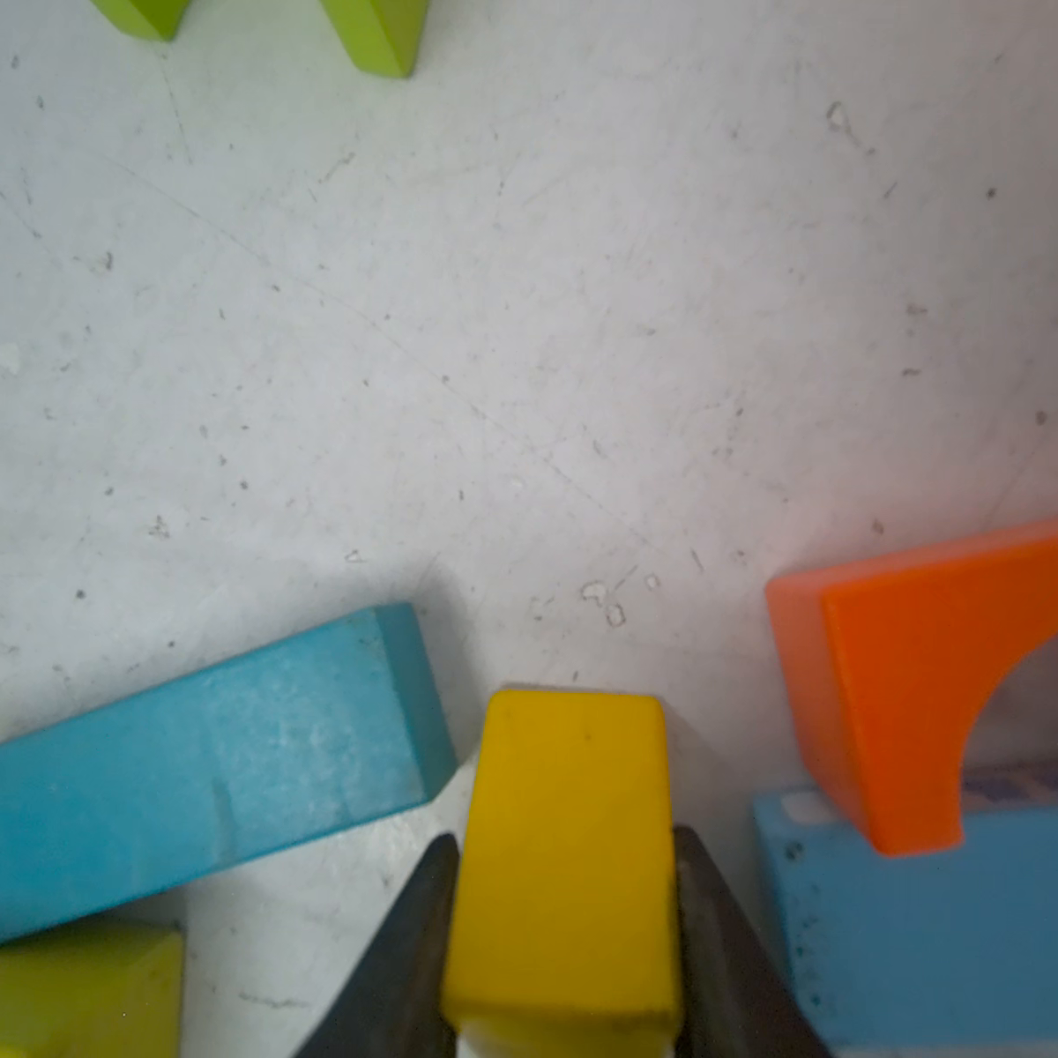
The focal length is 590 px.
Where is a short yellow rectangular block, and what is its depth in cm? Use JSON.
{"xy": [562, 979], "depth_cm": 7.2}
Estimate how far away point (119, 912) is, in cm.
10.8
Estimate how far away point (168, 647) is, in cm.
11.0
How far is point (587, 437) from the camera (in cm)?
10.2
